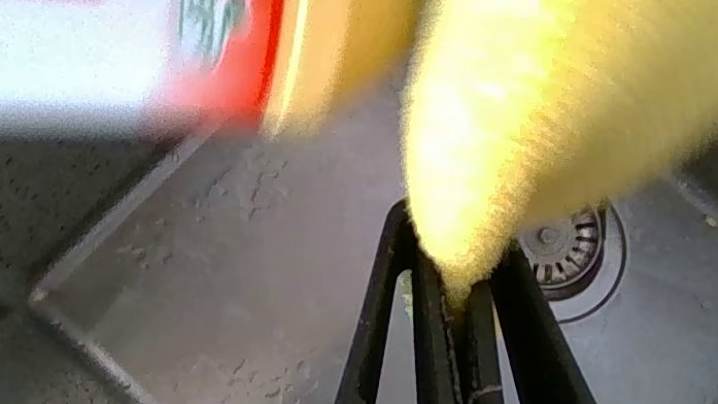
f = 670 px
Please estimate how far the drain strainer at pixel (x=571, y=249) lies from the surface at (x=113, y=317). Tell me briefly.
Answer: I get 32.6 centimeters.
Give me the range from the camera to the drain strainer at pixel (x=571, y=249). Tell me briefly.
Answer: Looks like 49.1 centimeters.
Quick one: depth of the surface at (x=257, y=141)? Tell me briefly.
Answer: Its depth is about 48.2 centimeters.
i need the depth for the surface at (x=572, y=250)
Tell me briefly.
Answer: Roughly 49.0 centimeters from the viewpoint.
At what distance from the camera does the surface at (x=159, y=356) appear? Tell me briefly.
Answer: The camera is 43.2 centimeters from the surface at (x=159, y=356).
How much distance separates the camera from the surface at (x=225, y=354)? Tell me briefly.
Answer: I'd estimate 43.6 centimeters.
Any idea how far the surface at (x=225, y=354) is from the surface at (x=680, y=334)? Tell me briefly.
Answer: Approximately 32.6 centimeters.
